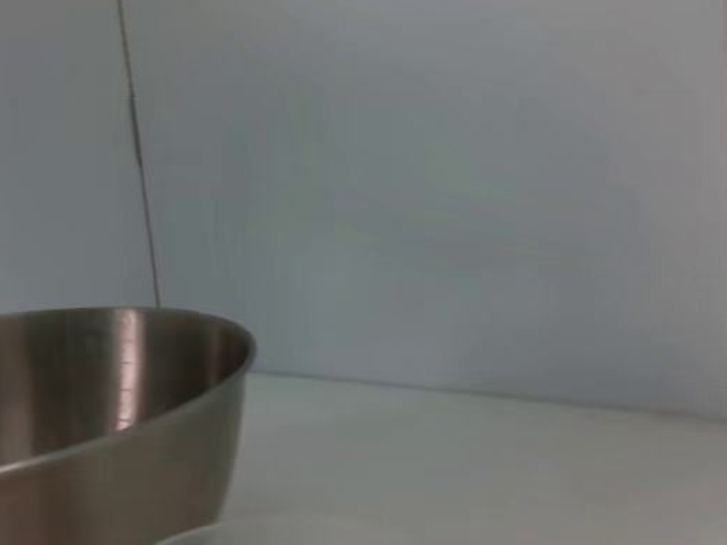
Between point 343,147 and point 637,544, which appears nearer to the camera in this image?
point 637,544

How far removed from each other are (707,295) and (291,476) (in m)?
0.241

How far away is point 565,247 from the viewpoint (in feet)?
1.617

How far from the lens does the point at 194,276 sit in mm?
635

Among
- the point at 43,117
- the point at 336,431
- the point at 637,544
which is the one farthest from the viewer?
the point at 43,117

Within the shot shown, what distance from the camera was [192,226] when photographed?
627mm

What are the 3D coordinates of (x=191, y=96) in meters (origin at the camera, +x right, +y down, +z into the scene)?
(-0.123, -0.125, 0.605)

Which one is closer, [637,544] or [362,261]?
[637,544]

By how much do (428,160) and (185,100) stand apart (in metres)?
0.196

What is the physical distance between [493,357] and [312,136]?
0.606ft

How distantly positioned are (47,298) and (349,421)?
1.115ft

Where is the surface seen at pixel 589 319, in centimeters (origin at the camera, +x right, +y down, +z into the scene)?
(13.0, 2.7, 49.7)

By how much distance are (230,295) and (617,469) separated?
1.002 ft

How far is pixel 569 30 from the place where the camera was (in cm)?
46.5

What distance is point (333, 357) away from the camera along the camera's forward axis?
58.8 cm

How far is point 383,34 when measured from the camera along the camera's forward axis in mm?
521

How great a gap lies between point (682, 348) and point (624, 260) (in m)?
0.057

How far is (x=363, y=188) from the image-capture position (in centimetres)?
55.0

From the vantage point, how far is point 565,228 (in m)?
0.490

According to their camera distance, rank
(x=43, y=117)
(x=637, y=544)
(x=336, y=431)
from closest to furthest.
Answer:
1. (x=637, y=544)
2. (x=336, y=431)
3. (x=43, y=117)

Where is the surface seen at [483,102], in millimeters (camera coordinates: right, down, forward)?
(70, -99, 497)

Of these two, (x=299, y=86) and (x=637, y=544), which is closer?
(x=637, y=544)

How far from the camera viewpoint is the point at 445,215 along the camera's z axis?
1.719ft
